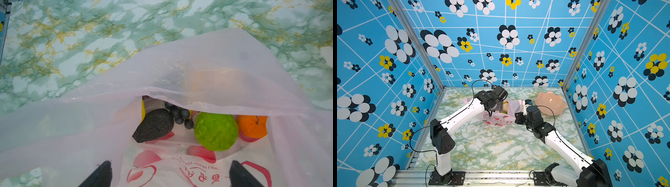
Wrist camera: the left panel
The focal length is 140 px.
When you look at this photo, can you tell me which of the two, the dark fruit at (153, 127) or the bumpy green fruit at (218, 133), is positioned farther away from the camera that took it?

I'd go with the dark fruit.

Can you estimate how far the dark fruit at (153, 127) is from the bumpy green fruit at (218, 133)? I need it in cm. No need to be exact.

Close to 11 cm.

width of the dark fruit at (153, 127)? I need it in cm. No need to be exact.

5 cm

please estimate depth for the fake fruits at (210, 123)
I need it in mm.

The fake fruits at (210, 123) sits about 223 mm away.

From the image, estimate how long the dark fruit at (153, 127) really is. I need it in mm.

I'd guess 81 mm.

